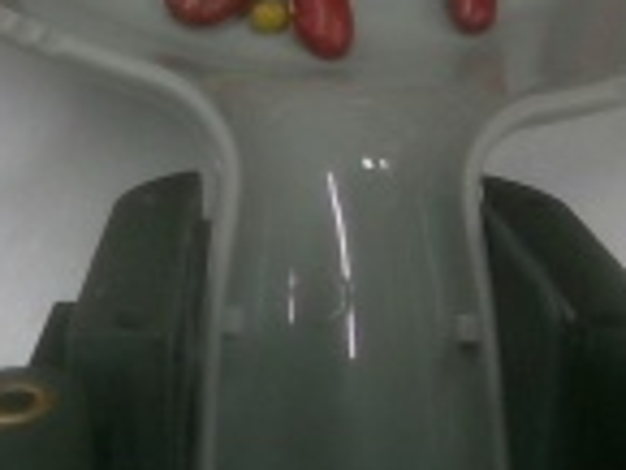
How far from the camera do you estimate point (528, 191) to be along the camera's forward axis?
92 millimetres

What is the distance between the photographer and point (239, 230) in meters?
0.087

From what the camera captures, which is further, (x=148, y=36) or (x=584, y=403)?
(x=148, y=36)

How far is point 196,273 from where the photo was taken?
0.084 metres

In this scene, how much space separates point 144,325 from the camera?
0.074m

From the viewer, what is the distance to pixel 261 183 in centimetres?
8.9

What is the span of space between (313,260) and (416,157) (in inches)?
0.57

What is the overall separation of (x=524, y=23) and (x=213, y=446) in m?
0.078

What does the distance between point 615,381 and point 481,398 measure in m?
0.011

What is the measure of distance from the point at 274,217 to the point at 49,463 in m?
0.033

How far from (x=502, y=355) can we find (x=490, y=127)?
2.3 cm

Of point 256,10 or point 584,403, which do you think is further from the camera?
point 256,10

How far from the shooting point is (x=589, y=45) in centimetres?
11.7

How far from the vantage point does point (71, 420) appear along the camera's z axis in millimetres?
67

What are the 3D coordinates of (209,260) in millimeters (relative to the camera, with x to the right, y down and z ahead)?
(-10, 2, 87)

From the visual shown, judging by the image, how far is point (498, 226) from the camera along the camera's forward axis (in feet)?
0.286

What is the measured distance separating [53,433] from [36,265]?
0.186ft

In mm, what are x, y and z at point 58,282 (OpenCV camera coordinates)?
(-33, 6, 118)

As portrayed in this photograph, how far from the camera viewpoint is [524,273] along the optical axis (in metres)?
0.082

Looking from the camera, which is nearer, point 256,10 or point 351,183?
point 351,183

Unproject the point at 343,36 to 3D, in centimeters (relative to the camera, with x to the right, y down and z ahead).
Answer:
(0.4, -2.6, 12.1)
